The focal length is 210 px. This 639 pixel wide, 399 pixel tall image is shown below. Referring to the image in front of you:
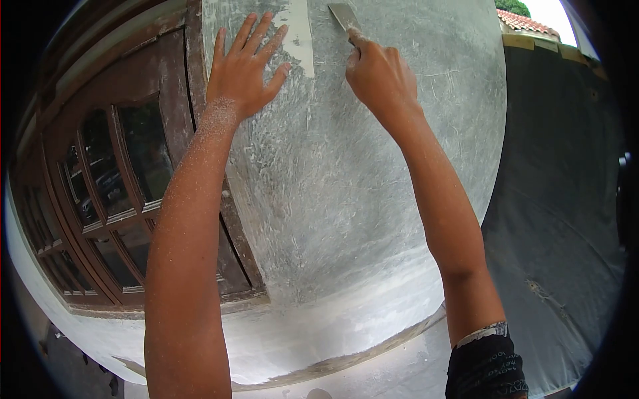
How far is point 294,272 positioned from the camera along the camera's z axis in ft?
1.505

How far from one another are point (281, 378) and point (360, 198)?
4.086ft

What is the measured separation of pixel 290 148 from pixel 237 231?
20.4 cm

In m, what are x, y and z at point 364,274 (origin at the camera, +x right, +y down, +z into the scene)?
(0.130, 0.199, 0.548)

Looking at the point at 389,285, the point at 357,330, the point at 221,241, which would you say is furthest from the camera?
the point at 357,330

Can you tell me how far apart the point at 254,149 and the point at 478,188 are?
0.726 meters

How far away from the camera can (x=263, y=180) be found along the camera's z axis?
13.17 inches

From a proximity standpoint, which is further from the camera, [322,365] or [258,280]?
[322,365]

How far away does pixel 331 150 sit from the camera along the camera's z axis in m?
0.349

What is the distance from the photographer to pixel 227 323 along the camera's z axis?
18.87 inches

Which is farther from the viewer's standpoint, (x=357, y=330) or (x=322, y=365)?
(x=322, y=365)

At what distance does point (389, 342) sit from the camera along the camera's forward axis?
1063 millimetres

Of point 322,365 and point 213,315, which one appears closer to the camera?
point 213,315

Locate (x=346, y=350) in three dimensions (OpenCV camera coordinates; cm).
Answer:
(14.3, 77.7, 87.5)

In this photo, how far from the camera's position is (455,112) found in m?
0.391

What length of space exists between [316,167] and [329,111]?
0.100 meters

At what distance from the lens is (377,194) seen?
42.8 centimetres

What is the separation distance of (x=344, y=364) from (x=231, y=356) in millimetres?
841

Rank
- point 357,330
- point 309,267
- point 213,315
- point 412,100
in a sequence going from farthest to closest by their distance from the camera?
point 357,330 → point 309,267 → point 412,100 → point 213,315

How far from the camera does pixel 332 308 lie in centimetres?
58.5

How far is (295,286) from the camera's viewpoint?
19.03 inches

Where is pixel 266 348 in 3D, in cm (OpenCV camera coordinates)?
(-20.2, 55.5, 62.6)

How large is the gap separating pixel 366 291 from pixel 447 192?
48.6 cm
